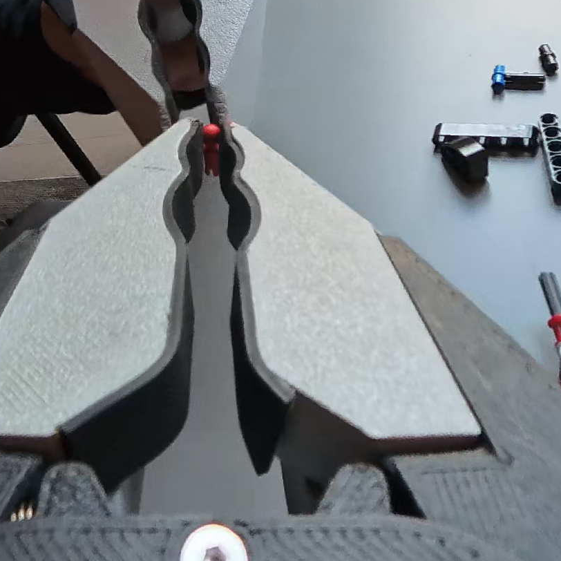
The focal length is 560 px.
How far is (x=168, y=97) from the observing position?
0.493ft

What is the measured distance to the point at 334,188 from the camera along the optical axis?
250 mm

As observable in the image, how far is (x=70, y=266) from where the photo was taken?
0.086 m

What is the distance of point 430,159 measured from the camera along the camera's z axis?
0.244m

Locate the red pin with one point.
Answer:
(209, 151)

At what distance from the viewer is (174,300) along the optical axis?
83 mm

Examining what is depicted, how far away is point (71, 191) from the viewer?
1482mm

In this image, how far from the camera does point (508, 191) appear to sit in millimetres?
224
